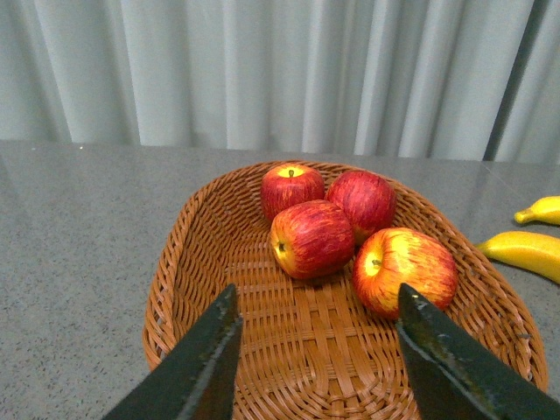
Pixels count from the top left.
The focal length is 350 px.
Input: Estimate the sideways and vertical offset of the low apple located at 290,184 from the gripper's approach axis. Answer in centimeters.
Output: right 0.1; down 7.6
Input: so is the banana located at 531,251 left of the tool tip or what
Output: no
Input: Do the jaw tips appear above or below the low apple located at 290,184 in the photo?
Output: below
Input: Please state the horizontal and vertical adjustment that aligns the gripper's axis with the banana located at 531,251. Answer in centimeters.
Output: right 24.0; down 13.6
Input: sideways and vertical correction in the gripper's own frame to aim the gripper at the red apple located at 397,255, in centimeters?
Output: right 7.1; down 7.8
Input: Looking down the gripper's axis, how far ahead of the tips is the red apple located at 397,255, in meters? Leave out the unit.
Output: 0.115
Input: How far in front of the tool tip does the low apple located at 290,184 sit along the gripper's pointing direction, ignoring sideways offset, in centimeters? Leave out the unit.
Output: 22.9
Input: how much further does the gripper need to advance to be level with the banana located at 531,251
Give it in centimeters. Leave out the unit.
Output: 20.0
